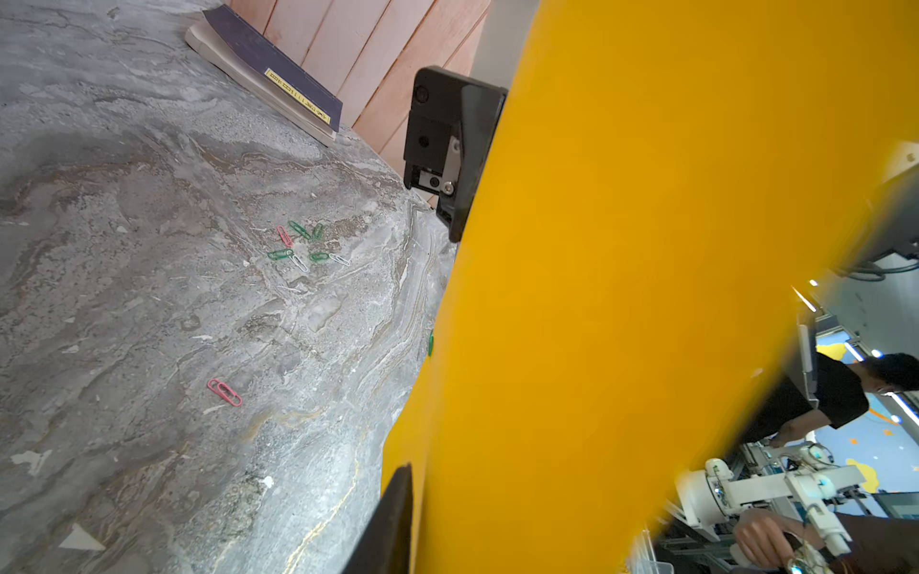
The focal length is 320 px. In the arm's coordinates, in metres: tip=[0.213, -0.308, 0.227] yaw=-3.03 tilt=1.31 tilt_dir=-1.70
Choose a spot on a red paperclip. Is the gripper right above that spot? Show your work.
Red paperclip: pixel (221, 385)
Spot straight below the gripper: (236, 552)
Offset right in the picture ≈ -0.051 m
Offset up in the picture ≈ 0.093 m
Picture right, in the arm's axes = (cos(yaw), sin(yaw)) = (cos(-3.03), sin(-3.03)) = (-0.994, -0.111)
Picture up, in the arm's axes = (-sin(yaw), cos(yaw)) = (0.111, -0.994)
Move = offset right * picture right + offset up * picture up = -0.051 * (-0.994, -0.111) + 0.093 * (0.111, -0.994) = (0.061, -0.087) m
Target = tip + move = (0.213, -0.308) + (0.061, -0.087) = (0.274, -0.395) m
Distance to move = sqrt(0.061^2 + (-0.087)^2) = 0.106 m
Lined up (within 0.02 m)? 0.106 >= 0.02, so no
